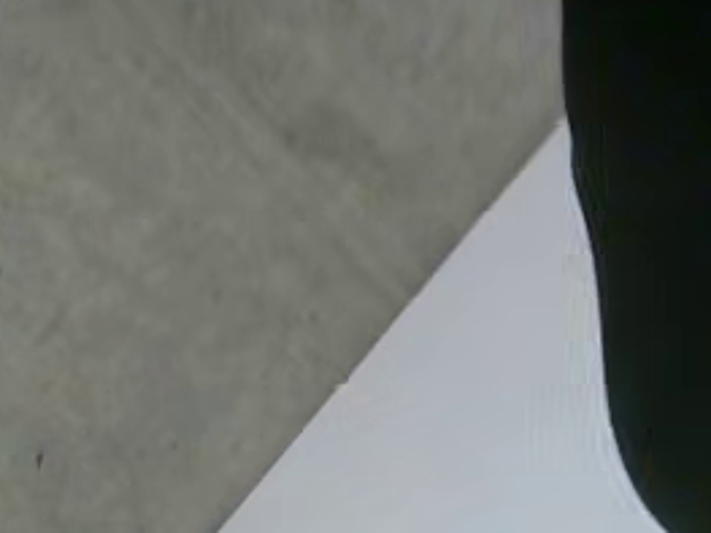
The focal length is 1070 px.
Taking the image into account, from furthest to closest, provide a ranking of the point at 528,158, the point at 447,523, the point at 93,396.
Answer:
the point at 528,158 > the point at 93,396 > the point at 447,523

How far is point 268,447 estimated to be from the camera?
587 millimetres

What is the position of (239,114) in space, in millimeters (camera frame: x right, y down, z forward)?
(-65, -83, 592)

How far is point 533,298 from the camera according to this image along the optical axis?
0.522 meters

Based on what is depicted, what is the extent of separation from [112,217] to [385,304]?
16.9 centimetres

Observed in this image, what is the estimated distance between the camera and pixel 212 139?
1.915ft

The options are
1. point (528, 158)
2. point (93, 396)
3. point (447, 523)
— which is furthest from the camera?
point (528, 158)

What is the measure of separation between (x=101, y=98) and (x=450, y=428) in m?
0.251

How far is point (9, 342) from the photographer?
1.721 ft

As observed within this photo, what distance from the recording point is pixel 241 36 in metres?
0.596

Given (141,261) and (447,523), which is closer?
(447,523)

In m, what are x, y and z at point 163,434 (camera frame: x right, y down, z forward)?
(-0.103, 0.090, 0.560)

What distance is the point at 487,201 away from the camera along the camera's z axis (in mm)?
663

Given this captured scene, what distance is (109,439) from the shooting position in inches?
21.49

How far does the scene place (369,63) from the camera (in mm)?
633

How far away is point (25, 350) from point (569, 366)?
0.875ft

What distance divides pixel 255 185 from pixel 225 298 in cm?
6.6

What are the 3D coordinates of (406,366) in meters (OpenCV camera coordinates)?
(0.025, 0.052, 0.562)

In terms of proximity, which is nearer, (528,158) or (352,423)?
(352,423)

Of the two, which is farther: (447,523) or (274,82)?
(274,82)

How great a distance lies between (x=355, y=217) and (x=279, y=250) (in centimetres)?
5.1

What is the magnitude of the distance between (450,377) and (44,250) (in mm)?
215

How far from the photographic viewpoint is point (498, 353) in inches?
19.81
